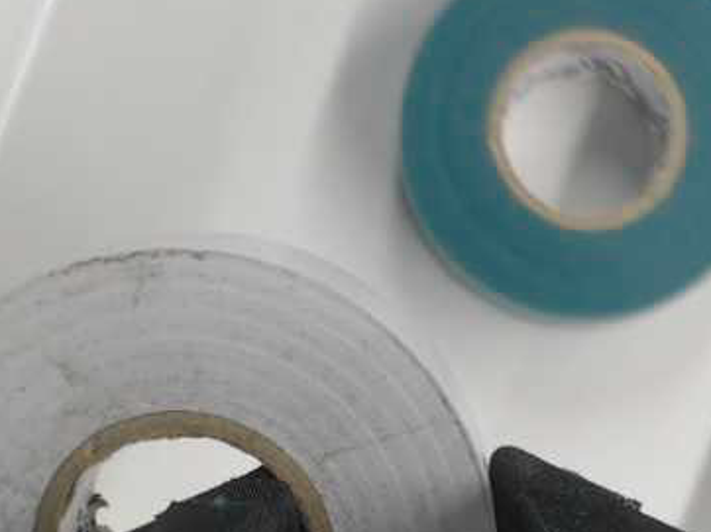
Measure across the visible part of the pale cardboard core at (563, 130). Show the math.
Physical span: about 3.7 cm
Opposite edges: (490, 130), (686, 130)
Span in the image = 686 - 490 = 196 px
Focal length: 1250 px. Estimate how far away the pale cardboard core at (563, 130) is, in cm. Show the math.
Distance = focal length * physical span / span in the image = 1250 * 3.7 / 196 = 23.6 cm
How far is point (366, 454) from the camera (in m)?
0.14
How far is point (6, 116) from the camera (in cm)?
25.1
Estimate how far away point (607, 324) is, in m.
0.25
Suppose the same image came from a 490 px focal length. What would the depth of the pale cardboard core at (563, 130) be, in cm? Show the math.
Distance = focal length * physical span / span in the image = 490 * 3.7 / 196 = 9.2 cm
